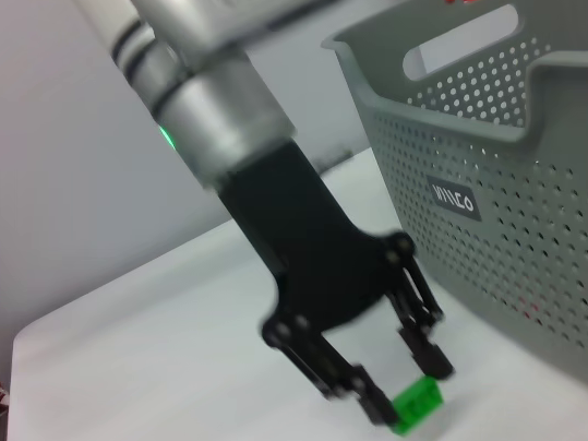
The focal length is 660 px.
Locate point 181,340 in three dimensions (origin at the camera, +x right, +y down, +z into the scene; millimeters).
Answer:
(-102, 109, 604)

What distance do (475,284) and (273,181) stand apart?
0.17 meters

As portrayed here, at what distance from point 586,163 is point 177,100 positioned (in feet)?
0.64

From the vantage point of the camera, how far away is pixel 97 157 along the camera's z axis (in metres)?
0.81

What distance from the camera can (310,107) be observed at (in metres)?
0.87

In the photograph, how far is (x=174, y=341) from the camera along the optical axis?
0.61 meters

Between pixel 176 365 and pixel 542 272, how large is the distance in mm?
339

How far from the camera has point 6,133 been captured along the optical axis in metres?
0.78

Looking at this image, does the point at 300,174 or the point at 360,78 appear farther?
the point at 360,78

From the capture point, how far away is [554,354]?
1.237 feet

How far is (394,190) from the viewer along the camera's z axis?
1.645ft

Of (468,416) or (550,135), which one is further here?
(468,416)

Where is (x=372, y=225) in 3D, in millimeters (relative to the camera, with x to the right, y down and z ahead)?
(78, 5, 656)

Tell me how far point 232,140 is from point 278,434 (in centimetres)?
20.7

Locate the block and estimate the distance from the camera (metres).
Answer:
(416, 404), 0.365 metres

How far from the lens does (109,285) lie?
806mm

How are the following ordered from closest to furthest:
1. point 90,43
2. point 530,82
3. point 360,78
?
point 530,82, point 360,78, point 90,43

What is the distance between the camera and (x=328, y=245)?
1.111ft
